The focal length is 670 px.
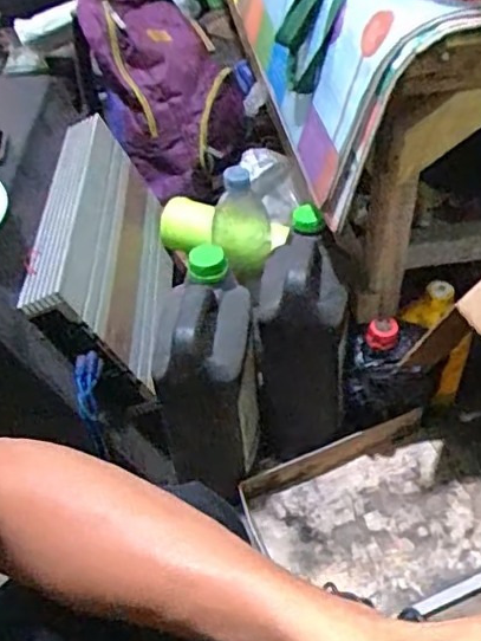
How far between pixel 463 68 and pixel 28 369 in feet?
1.87

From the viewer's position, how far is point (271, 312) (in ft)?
2.79

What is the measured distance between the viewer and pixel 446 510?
0.90m

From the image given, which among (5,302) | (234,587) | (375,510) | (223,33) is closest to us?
(234,587)

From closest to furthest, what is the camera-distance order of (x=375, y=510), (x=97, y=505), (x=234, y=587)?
(x=234, y=587), (x=97, y=505), (x=375, y=510)

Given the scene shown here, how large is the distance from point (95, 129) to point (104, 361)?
0.43 meters

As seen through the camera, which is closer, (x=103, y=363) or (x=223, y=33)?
(x=103, y=363)

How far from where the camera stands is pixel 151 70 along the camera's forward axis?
3.941 ft

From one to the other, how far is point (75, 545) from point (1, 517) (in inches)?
1.74

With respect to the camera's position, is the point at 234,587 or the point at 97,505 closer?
the point at 234,587

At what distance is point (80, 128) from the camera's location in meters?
1.04

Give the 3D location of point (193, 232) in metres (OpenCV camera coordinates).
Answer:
(-0.074, -0.138, 1.057)

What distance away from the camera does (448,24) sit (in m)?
0.62

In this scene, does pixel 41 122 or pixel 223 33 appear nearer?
pixel 41 122

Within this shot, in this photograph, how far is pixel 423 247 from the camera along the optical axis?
2.984ft

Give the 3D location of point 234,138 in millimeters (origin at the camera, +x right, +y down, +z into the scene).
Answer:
(-10, -335, 1243)

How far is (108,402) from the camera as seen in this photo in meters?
0.88

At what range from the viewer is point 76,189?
3.035ft

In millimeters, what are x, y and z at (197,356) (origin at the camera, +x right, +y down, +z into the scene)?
(-47, 41, 750)

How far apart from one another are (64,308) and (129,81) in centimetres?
58.1

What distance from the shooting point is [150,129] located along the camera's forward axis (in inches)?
48.58

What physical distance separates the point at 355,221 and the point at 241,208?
0.685 feet

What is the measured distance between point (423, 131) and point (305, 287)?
0.736 ft
